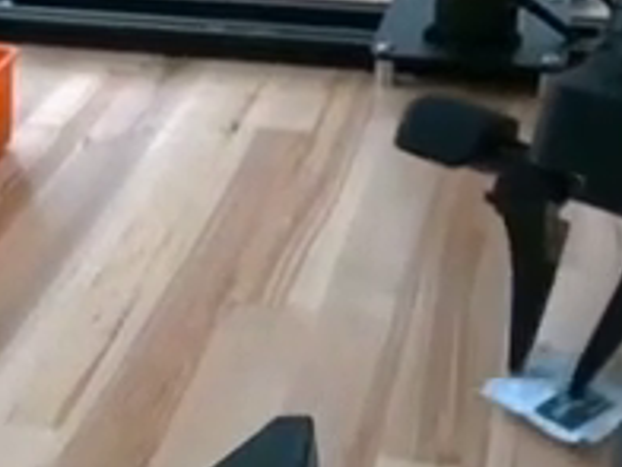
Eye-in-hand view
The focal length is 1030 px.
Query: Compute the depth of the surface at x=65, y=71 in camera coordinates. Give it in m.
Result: around 0.711 m
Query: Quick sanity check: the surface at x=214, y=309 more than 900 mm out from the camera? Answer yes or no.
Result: no
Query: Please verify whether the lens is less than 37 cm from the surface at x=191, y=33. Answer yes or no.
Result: no
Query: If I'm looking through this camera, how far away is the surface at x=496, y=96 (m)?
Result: around 0.658 m
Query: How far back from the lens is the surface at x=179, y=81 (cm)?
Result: around 69.3 cm
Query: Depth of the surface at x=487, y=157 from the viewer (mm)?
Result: around 443 mm
